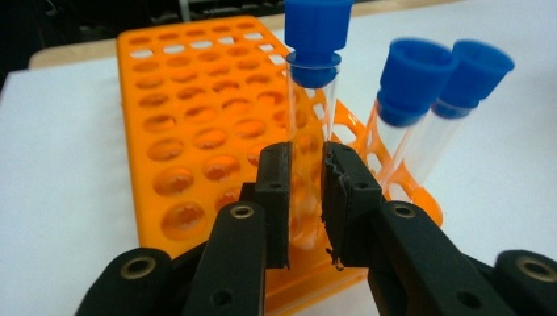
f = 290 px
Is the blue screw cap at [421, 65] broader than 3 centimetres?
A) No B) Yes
A
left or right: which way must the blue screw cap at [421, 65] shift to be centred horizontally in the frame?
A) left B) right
A
